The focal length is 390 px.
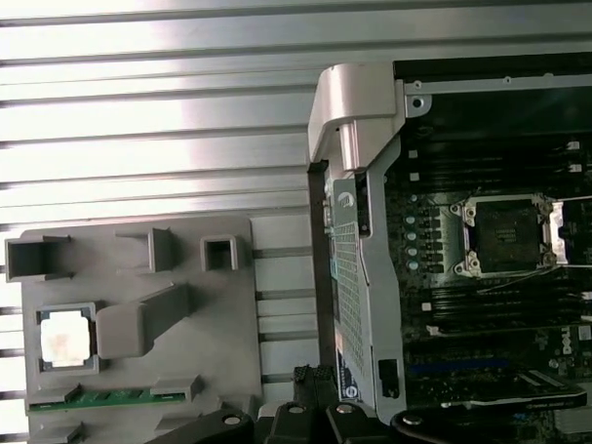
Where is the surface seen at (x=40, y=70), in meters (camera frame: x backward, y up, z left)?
(-0.373, 0.148, 0.250)

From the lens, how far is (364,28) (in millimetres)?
385

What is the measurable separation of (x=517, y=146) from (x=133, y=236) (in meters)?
0.361

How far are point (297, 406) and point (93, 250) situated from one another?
0.314m

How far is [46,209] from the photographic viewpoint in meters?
0.366

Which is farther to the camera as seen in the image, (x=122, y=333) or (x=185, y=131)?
(x=185, y=131)

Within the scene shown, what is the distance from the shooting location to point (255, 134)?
0.376m

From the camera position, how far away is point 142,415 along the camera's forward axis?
35.2 centimetres

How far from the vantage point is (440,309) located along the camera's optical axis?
1.145ft

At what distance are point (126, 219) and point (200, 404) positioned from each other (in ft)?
0.619

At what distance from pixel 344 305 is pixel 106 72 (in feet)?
1.037

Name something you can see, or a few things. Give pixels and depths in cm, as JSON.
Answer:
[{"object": "cpu", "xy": [64, 338], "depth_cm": 33.9}, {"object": "green memory stick", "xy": [110, 396], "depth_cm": 33.9}, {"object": "fixture", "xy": [214, 325], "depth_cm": 36.0}]

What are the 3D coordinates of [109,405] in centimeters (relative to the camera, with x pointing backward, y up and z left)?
(-32.5, -15.8, 16.1)

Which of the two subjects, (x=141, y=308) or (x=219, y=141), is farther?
(x=219, y=141)

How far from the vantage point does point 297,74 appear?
1.250ft

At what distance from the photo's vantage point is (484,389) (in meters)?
0.297

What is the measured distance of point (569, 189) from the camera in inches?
14.34

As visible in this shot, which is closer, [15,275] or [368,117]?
[368,117]
